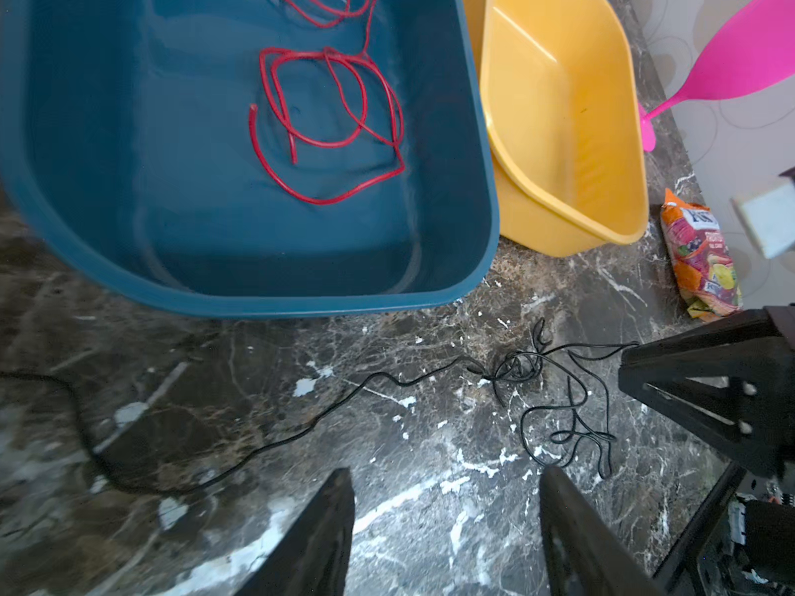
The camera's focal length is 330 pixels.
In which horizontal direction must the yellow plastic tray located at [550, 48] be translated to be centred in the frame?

left

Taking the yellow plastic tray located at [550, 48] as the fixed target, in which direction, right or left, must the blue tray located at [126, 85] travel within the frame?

right

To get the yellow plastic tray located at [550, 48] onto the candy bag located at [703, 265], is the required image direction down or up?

down

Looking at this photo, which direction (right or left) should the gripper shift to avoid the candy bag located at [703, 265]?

left

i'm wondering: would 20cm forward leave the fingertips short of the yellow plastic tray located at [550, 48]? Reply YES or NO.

YES.

